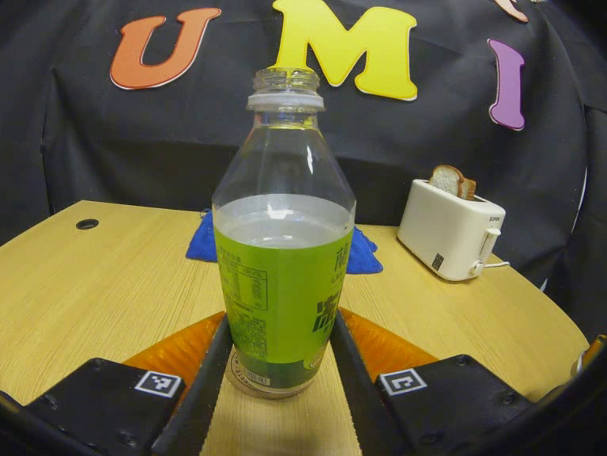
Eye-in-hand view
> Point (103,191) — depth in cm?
51.2
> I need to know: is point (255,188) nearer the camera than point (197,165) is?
Yep
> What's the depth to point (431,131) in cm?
48.3
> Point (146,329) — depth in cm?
21.0
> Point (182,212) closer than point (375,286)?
Nope
